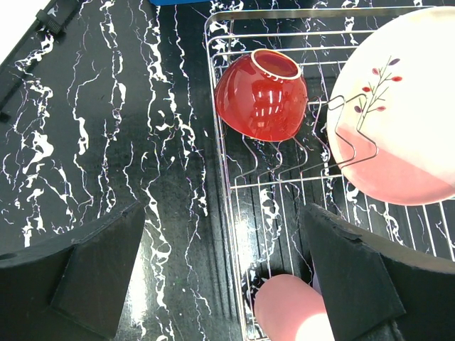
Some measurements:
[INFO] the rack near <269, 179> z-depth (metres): 0.40
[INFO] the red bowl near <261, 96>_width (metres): 0.10
